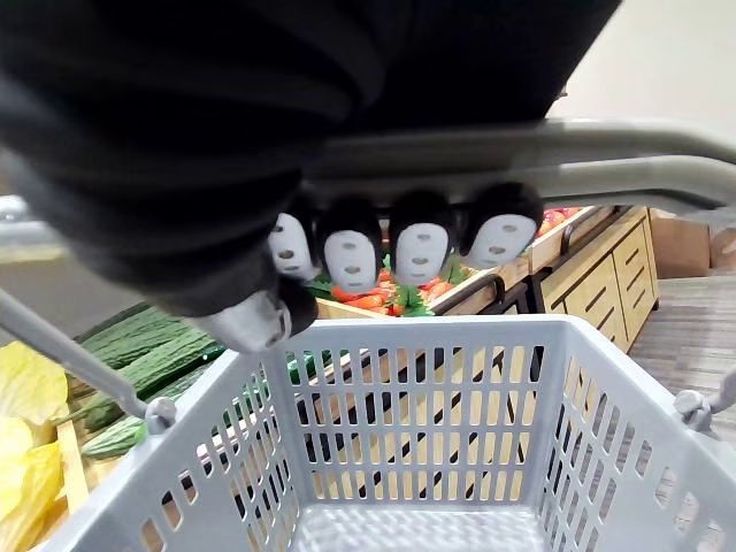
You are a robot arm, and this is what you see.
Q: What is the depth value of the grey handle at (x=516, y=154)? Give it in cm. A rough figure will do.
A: 7 centimetres
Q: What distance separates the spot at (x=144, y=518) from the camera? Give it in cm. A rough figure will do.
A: 14 centimetres
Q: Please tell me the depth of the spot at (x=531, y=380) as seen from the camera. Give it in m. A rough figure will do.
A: 0.29 metres
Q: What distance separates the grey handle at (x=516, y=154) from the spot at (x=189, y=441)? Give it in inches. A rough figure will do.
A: 7 inches
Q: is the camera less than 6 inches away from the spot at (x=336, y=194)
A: yes
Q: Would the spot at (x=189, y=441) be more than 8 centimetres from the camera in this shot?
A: yes
